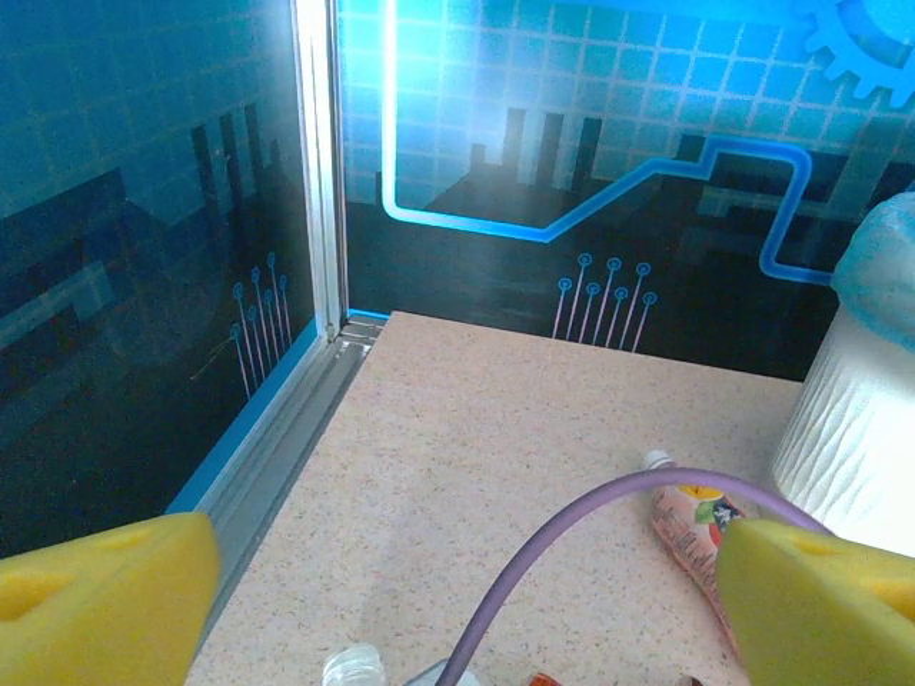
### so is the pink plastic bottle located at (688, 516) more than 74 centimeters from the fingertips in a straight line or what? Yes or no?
No

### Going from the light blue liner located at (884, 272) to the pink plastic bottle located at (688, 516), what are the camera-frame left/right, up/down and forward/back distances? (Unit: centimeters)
Left: 9.7 centimeters, down: 19.9 centimeters and forward: 9.4 centimeters

